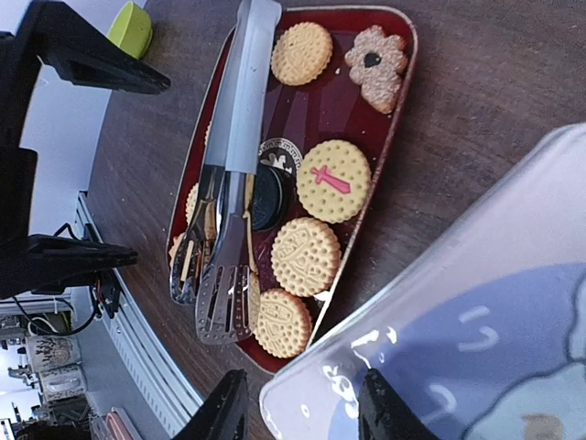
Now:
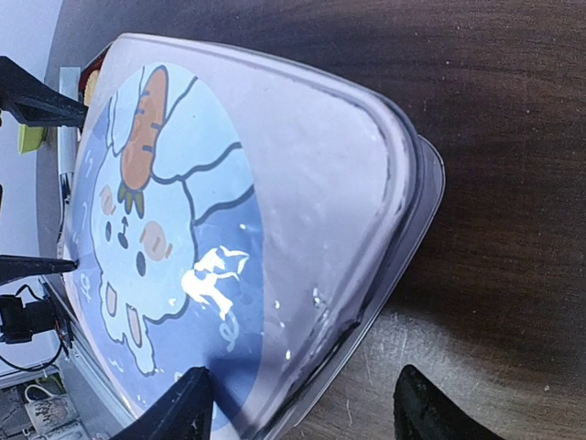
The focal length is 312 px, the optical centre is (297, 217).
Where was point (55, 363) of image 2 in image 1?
[70, 300]
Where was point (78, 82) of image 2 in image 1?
[275, 26]
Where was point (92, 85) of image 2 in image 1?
[304, 44]
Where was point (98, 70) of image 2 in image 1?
[321, 26]
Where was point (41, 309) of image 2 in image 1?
[83, 263]
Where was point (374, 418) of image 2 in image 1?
out of view
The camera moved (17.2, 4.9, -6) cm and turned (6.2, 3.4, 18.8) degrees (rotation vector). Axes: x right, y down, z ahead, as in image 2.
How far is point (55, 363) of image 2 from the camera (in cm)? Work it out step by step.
Match in image 1: (70, 300)
Lens distortion: too large to triangulate
Estimated depth ≈ 61.7 cm
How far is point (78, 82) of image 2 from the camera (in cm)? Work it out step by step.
Match in image 1: (275, 26)
Lens distortion: too large to triangulate
Estimated depth ≈ 25.5 cm
